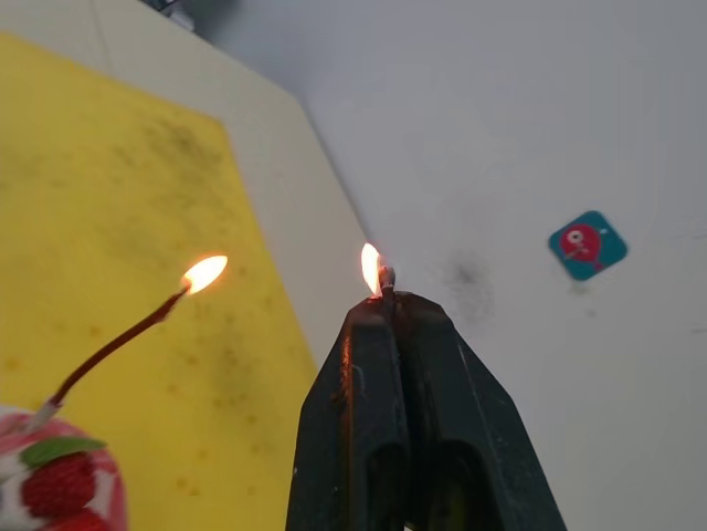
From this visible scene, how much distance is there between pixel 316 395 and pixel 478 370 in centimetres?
2.6

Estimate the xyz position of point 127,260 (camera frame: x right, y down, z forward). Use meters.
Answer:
(-0.159, -0.001, 0.306)

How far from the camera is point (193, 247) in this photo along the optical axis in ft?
1.20

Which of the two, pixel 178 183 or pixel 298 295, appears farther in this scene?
pixel 298 295

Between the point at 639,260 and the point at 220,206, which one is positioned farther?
the point at 639,260

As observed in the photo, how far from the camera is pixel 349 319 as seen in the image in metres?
0.08

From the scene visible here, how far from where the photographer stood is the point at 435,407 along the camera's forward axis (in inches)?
2.45

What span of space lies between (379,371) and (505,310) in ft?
1.81

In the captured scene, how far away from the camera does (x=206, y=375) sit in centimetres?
30.3

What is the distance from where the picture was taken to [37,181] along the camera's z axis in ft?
0.94

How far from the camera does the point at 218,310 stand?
0.35 m

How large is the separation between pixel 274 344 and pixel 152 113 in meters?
0.26

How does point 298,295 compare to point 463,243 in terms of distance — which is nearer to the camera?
point 298,295

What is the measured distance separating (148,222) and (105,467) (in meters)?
0.23

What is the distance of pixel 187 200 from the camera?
394mm

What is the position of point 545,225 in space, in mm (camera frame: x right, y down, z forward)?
(256, -49, 564)

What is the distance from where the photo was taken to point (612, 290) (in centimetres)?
51.3
